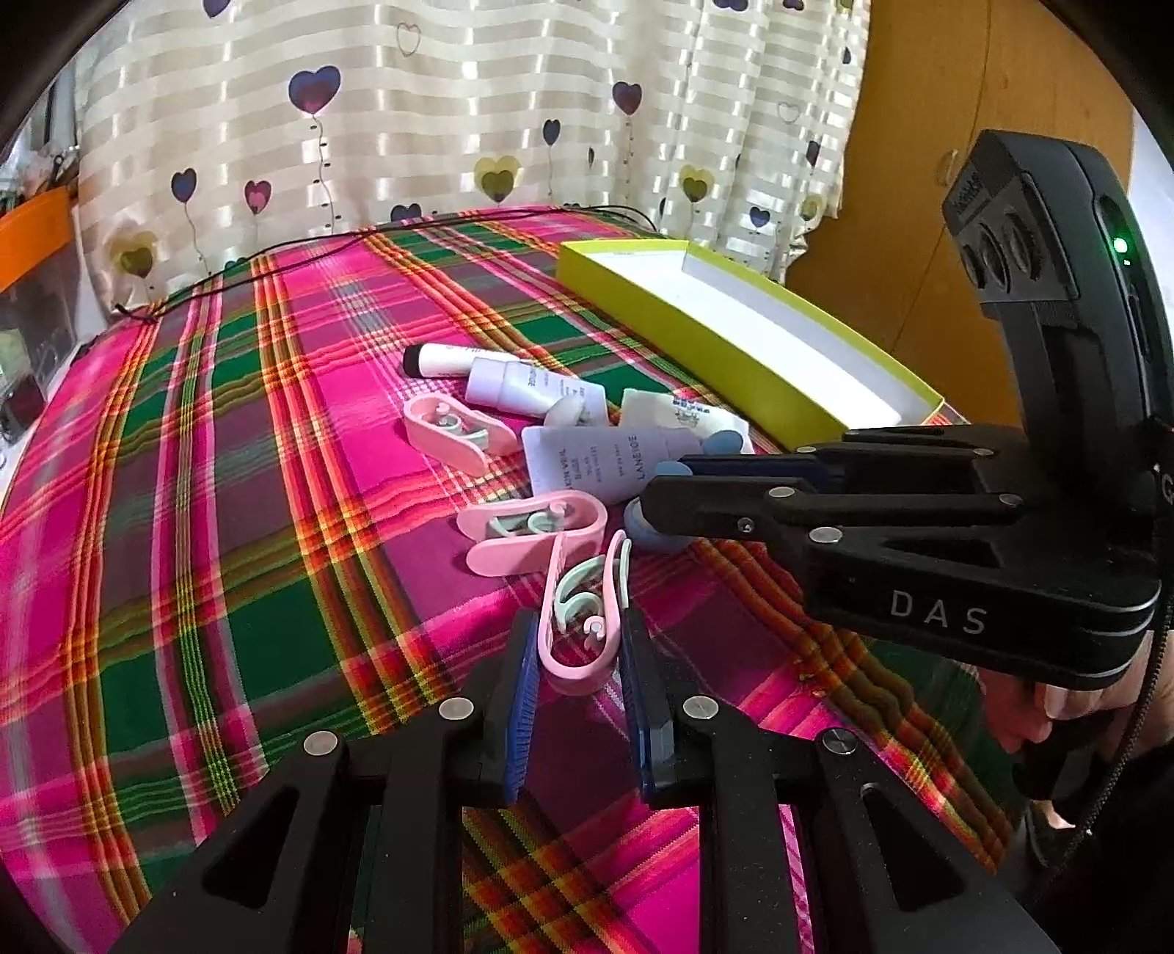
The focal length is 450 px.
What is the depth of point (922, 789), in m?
0.105
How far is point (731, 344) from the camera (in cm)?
22.4
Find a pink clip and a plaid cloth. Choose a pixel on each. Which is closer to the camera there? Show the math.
Pink clip: at (442, 428), depth ≈ 17.4 cm
Plaid cloth: at (230, 548), depth ≈ 14.0 cm
Compare the depths: 14.0 < 17.4
Closer to the camera: plaid cloth
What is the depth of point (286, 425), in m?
0.189
